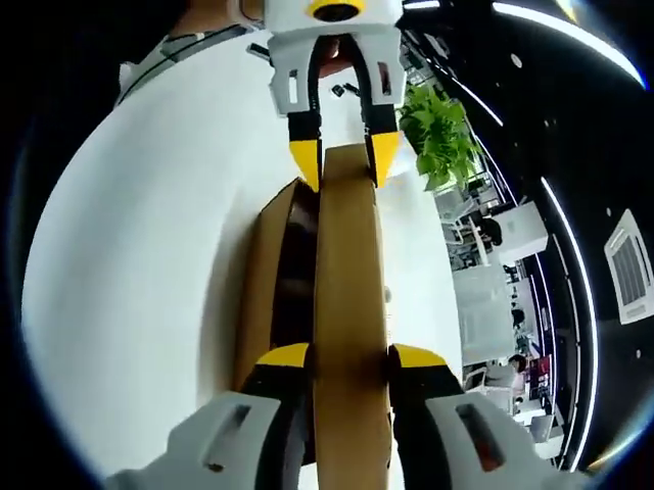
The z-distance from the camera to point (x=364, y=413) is 3.4 in.
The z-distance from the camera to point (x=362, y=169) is 6.9 in.
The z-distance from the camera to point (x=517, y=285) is 163.4 in.
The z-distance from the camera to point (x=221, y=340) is 7.4 in.
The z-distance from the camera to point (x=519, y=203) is 149.0 in.
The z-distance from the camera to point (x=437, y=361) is 3.1 in.
